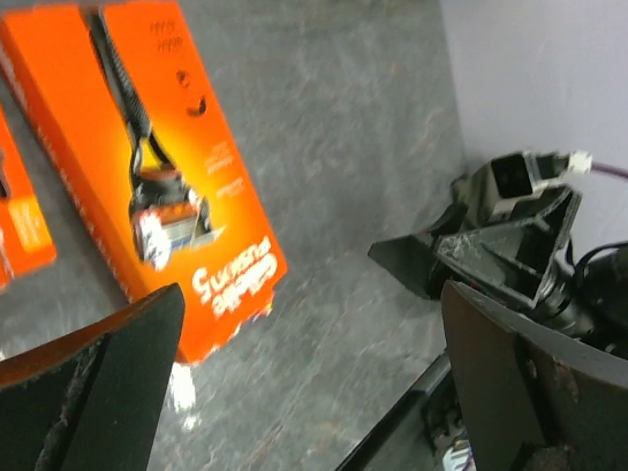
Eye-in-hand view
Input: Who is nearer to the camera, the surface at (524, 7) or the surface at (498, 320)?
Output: the surface at (498, 320)
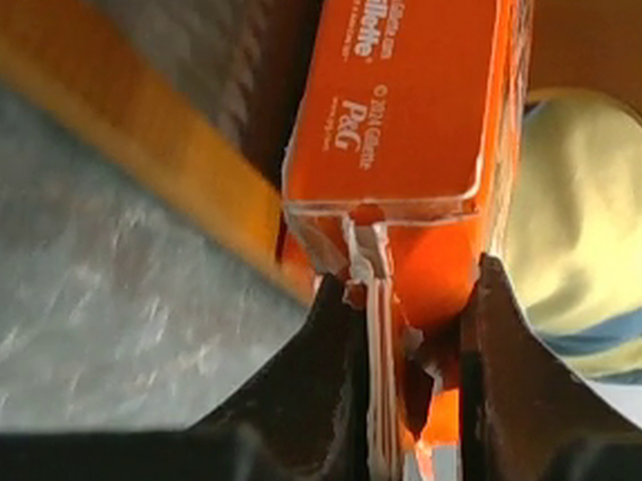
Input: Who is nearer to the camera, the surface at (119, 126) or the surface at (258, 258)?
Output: the surface at (119, 126)
